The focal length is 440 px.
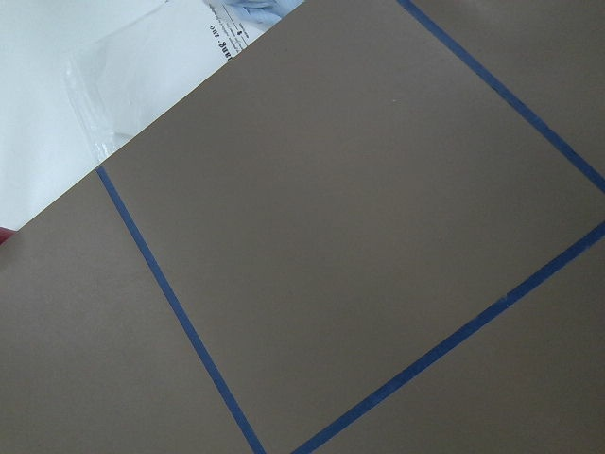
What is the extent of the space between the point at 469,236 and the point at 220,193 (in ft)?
0.865

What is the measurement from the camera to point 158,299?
47.9 centimetres

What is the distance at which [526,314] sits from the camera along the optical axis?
388 mm

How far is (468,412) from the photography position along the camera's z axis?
15.02 inches

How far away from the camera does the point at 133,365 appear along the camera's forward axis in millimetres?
468

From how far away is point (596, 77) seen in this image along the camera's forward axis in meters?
0.420

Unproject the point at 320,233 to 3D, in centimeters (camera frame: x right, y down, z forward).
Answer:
(1.8, 0.4, 45.1)

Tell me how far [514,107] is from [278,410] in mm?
375

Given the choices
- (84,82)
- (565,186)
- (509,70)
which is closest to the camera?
(565,186)

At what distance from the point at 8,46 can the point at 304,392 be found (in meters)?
0.795

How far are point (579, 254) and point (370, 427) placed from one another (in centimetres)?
24.3

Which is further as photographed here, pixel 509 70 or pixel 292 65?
pixel 292 65

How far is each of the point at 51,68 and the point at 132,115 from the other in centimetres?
20.3

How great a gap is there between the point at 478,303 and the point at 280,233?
204mm

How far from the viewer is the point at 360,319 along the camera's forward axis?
16.62 inches

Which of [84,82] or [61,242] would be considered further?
[84,82]

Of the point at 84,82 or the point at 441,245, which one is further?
the point at 84,82

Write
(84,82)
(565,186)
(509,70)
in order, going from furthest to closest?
(84,82) → (509,70) → (565,186)

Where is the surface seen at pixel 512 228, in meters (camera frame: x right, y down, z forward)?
(0.195, -0.001, 0.408)

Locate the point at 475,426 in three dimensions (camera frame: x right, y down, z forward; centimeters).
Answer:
(14.9, 16.9, 37.8)

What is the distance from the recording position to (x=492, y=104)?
1.439 ft

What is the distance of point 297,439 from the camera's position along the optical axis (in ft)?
1.348

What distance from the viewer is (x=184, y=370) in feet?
1.486
